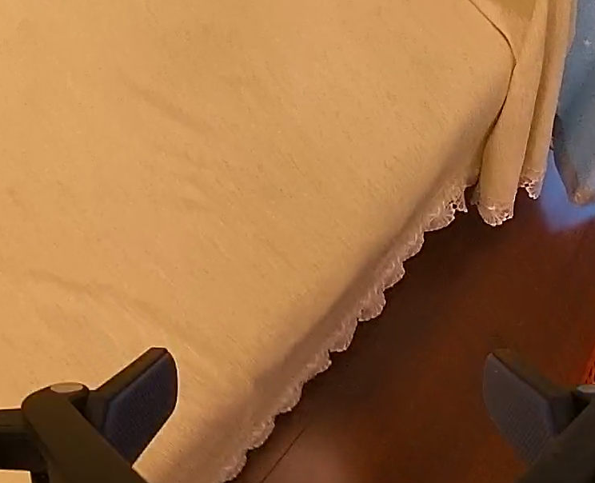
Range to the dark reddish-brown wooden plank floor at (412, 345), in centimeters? about 68.1 centimeters
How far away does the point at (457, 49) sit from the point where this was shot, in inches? about 20.1 inches
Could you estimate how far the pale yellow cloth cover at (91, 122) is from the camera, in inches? about 17.1 inches
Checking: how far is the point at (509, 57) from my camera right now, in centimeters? about 52.5 centimeters
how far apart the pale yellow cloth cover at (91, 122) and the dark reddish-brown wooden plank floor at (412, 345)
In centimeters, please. about 49.5 centimeters
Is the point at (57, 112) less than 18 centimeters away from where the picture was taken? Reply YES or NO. NO
